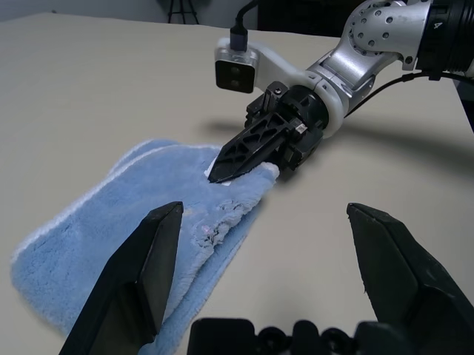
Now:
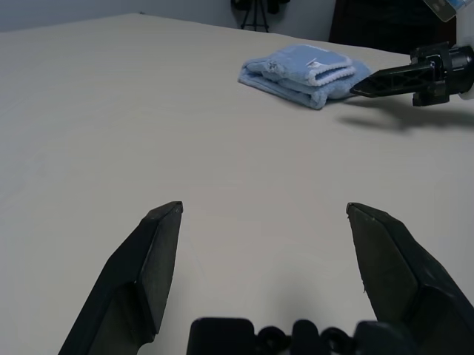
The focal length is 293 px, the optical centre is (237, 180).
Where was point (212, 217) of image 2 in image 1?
hidden
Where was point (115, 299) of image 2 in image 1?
on the gripper
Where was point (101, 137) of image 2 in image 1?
[21, 154]
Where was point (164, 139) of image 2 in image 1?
[94, 146]
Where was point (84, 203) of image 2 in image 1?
[11, 235]
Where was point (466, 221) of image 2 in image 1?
[397, 182]
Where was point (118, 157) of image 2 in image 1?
[44, 176]
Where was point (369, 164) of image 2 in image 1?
hidden
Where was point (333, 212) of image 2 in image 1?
[279, 196]
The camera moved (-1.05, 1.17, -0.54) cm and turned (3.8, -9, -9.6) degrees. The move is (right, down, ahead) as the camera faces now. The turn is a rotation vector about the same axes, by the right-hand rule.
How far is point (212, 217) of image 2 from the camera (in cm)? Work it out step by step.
Match in image 1: hidden, so can't triangulate
Depth by eye ≈ 23.6 cm
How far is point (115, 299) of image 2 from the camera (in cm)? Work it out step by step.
Match in image 1: it moves with the camera, so can't triangulate
Depth by eye ≈ 6.9 cm
